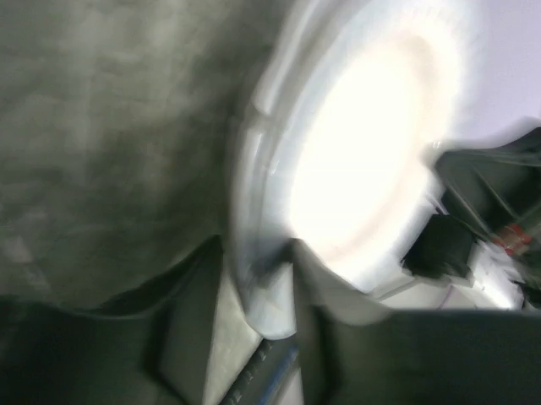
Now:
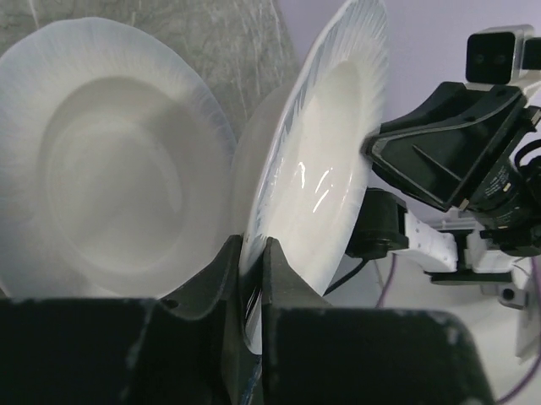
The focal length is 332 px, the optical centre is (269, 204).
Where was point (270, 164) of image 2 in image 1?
moved
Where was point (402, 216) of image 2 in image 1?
[470, 247]
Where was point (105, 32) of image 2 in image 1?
out of view
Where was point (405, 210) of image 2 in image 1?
[474, 244]
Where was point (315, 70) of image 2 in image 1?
moved
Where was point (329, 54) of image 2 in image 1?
moved
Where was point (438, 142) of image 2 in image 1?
moved
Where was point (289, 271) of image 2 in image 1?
on the gripper
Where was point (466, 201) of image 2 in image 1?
moved
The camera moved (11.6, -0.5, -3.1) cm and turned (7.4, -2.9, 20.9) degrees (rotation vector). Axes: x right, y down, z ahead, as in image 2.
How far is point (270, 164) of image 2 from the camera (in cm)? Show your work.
Same point in image 1: it moved, so can't triangulate
Depth ~ 11.1 cm
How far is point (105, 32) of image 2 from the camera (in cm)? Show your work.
Same point in image 1: out of view, so can't triangulate
Depth ~ 19.6 cm
